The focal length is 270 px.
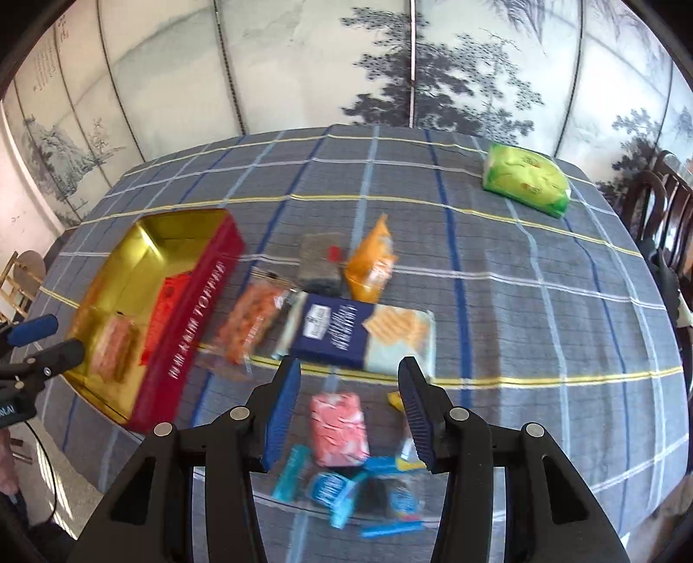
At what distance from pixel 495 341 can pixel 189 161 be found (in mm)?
667

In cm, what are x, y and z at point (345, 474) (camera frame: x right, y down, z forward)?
(-0.1, 11.4, 14.1)

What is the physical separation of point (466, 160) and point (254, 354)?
433 mm

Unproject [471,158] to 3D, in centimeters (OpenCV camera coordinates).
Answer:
(21.8, -23.9, 39.1)

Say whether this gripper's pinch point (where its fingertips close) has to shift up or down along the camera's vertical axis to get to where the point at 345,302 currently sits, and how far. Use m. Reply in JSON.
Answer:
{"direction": "up", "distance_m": 0.029}

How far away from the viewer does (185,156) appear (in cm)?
51.7

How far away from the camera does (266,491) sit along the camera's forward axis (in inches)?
5.79

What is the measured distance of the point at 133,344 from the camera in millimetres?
221

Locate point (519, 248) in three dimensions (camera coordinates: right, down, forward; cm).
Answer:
(20.1, -5.3, 26.3)

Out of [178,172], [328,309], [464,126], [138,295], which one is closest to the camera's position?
[328,309]

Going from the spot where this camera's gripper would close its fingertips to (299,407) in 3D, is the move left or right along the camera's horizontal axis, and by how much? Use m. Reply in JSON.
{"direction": "left", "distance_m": 0.038}

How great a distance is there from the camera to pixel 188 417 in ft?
0.59

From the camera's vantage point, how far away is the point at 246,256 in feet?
0.92

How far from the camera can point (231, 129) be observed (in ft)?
2.16

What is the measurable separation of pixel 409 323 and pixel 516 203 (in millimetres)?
271

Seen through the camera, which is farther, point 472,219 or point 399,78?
point 399,78

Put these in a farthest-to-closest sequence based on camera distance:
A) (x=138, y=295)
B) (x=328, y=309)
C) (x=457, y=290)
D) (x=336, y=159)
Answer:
(x=336, y=159) → (x=138, y=295) → (x=457, y=290) → (x=328, y=309)

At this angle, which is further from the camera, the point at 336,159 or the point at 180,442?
the point at 336,159

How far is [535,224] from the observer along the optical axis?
0.29m

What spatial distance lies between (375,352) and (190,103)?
90.2cm

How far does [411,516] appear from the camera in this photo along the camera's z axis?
4.75 inches

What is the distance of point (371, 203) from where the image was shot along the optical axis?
31.6 cm

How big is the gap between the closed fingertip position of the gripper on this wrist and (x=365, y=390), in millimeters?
72

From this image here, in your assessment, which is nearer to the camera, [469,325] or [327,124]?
[469,325]

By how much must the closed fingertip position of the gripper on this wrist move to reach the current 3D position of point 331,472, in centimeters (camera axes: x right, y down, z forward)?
(-1.1, 7.6, 1.1)

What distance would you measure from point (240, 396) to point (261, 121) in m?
0.76

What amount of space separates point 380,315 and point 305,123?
0.67 meters
